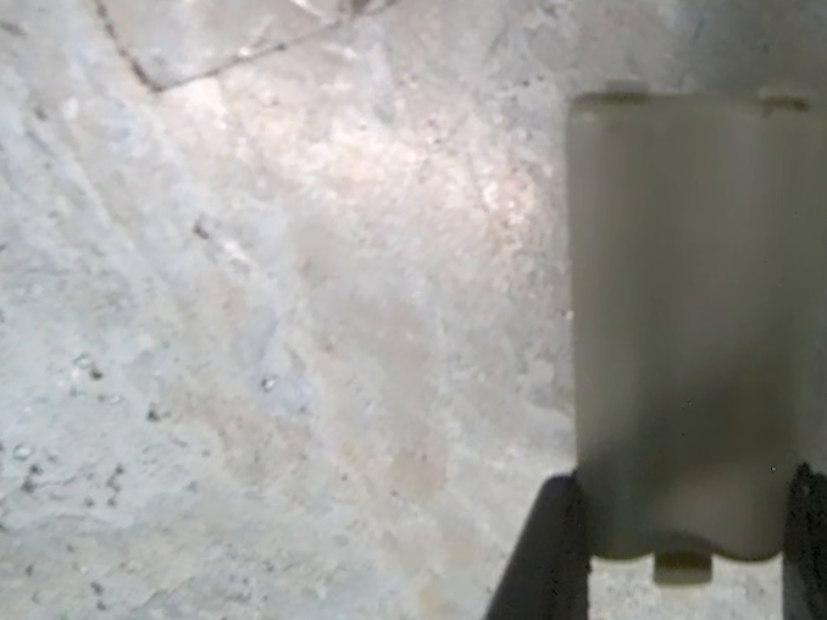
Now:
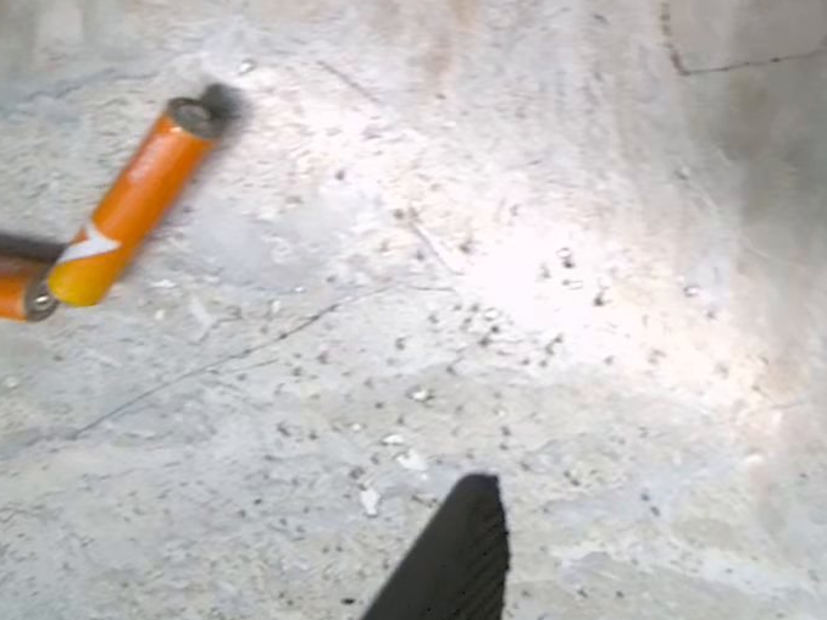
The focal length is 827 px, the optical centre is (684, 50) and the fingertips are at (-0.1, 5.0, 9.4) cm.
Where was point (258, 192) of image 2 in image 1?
out of view
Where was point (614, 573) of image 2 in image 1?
out of view
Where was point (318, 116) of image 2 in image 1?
out of view
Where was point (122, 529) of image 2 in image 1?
out of view
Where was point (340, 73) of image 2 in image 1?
out of view
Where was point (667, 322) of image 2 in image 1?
[251, 429]
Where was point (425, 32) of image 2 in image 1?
out of view
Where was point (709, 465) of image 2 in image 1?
[364, 594]
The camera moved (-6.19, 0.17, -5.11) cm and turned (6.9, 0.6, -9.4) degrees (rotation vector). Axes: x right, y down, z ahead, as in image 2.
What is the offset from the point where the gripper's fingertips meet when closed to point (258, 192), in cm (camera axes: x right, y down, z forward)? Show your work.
Match in image 1: out of view, so can't triangulate
Depth ≈ 15.6 cm
Right of the camera ≈ -8.1 cm
Down from the camera ≈ 2.5 cm
Offset = (right, down, depth) − fingertips = (-8.1, 2.5, 15.6) − (-0.1, 5.0, 9.4) = (-8.0, -2.5, 6.2) cm
If I closed now, would that point be between the fingertips? no
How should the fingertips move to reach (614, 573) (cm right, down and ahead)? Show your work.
Match in image 1: out of view, so can't triangulate
Depth ≈ 16.1 cm
Right of the camera ≈ -1.4 cm
Down from the camera ≈ 9.6 cm
Offset = (right, down, depth) − fingertips = (-1.4, 9.6, 16.1) − (-0.1, 5.0, 9.4) = (-1.3, 4.6, 6.7) cm
If I closed now, would that point be between the fingertips? no
